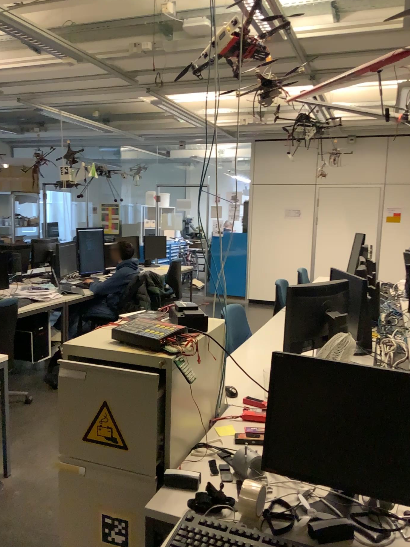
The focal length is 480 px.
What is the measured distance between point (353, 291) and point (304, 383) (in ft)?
4.22

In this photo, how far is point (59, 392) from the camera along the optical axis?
5.32 feet

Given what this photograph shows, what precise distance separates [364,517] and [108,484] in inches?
31.3

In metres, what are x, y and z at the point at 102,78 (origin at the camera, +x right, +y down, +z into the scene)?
(-0.98, -1.85, 4.49)

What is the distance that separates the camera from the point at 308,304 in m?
2.41

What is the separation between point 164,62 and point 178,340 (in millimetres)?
3085

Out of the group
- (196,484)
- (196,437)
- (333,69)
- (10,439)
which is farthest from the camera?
(333,69)

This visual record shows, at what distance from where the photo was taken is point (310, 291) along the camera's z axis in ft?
7.93

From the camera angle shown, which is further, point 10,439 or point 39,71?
point 39,71

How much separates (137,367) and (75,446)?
0.37 metres

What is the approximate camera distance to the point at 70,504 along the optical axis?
1634 millimetres

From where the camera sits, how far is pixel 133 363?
60.1 inches

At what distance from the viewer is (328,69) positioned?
3.70m

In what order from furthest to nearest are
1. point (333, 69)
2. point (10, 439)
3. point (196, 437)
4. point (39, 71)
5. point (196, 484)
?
point (39, 71)
point (333, 69)
point (10, 439)
point (196, 437)
point (196, 484)

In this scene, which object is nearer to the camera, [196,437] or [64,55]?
[196,437]

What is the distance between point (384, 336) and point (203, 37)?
2.74 m

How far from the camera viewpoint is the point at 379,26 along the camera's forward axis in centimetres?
335

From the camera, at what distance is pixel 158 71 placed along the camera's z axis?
414 centimetres

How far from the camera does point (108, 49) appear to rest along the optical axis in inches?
155

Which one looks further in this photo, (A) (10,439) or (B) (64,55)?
(B) (64,55)

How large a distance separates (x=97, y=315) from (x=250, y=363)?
227cm

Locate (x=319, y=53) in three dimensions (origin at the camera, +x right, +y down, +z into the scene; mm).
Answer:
(879, -1685, 3633)

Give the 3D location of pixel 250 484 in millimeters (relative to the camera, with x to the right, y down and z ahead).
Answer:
(136, 635, 1443)
